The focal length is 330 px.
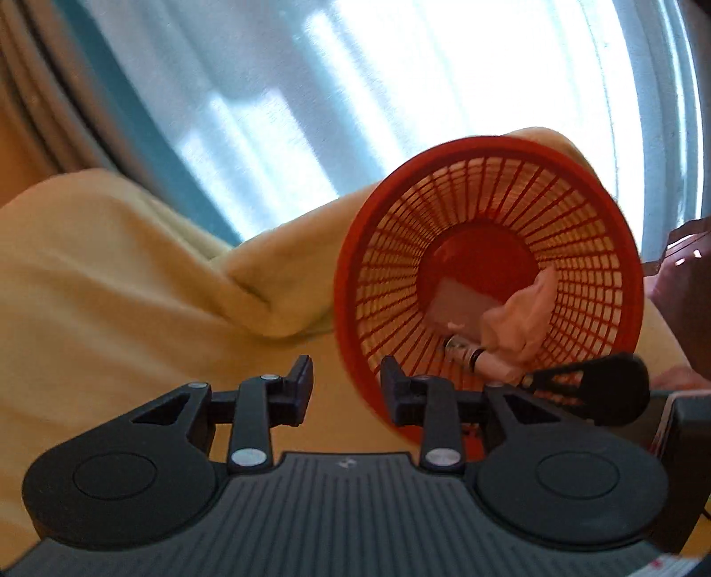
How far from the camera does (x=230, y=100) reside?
417 mm

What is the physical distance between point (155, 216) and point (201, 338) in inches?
6.85

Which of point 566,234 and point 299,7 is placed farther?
point 299,7

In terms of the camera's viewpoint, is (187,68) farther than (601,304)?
Yes

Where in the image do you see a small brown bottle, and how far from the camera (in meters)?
(471, 357), 0.293 meters

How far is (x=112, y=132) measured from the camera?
39.3cm

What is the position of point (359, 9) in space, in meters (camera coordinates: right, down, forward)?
(0.011, -0.412, 0.355)

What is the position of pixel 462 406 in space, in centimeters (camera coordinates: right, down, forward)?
(3.2, 3.3, 9.0)

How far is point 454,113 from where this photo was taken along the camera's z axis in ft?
1.498

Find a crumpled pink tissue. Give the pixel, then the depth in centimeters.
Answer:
[519,319], 26.4 centimeters

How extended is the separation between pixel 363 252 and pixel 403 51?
0.396 m

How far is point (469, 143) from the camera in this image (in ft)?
0.572

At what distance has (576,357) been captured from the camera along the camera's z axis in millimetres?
223

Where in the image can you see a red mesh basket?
[381,248]

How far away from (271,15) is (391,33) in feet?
0.587

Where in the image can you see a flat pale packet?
(458, 301)

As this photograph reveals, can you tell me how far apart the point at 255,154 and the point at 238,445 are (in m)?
0.494

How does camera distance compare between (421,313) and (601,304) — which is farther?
(421,313)

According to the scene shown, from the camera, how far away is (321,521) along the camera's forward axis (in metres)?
0.047

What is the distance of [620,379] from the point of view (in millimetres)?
137

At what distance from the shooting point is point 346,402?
0.385 meters
